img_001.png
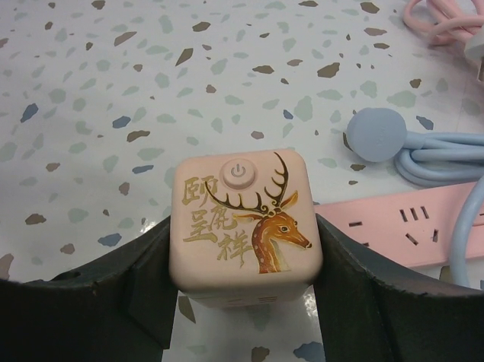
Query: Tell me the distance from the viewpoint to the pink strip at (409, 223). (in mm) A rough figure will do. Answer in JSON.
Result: {"answer_mm": 168}
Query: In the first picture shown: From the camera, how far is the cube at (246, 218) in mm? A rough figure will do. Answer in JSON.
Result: {"answer_mm": 105}
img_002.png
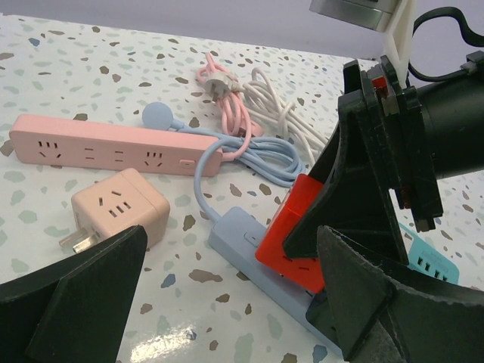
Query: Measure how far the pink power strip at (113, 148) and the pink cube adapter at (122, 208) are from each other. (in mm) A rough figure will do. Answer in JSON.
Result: {"answer_mm": 94}
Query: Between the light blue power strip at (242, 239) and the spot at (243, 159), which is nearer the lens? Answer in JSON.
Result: {"answer": "light blue power strip at (242, 239)"}
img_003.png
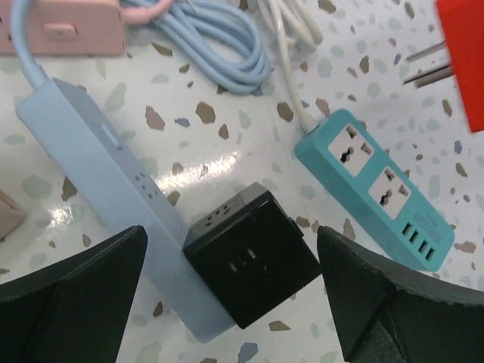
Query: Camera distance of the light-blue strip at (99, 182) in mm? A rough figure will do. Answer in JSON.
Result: {"answer_mm": 156}
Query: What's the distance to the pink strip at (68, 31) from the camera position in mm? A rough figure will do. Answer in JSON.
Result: {"answer_mm": 187}
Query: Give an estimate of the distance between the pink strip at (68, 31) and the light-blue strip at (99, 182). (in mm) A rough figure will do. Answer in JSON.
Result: {"answer_mm": 108}
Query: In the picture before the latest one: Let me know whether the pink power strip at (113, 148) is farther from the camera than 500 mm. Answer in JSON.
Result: {"answer": false}
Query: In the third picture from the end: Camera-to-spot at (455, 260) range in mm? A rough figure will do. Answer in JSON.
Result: {"answer_mm": 153}
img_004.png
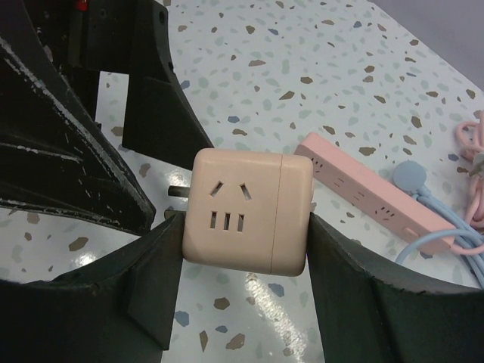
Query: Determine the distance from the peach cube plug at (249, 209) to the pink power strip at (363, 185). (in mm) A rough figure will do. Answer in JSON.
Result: {"answer_mm": 239}
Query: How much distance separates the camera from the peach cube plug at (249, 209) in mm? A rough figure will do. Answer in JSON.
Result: {"answer_mm": 133}
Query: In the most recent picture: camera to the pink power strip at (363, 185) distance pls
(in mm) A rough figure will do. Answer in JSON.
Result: {"answer_mm": 334}
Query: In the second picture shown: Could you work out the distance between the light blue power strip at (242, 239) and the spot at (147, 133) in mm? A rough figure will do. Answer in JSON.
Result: {"answer_mm": 148}
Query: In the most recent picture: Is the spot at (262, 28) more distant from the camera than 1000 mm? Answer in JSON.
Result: {"answer": false}
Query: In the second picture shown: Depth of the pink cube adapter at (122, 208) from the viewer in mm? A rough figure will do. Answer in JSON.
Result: {"answer_mm": 229}
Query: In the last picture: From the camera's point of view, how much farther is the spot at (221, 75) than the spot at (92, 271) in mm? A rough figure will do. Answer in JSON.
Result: {"answer_mm": 354}
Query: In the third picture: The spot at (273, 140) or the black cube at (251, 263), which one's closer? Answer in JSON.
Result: {"answer": "black cube at (251, 263)"}
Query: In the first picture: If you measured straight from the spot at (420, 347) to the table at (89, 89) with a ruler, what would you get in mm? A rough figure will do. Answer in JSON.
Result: {"answer_mm": 267}
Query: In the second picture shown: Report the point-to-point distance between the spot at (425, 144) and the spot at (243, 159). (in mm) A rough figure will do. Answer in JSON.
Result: {"answer_mm": 247}
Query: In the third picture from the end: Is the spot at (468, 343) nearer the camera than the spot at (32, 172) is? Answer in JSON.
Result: {"answer": true}
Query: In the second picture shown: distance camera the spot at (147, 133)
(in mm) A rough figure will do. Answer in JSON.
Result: {"answer_mm": 309}
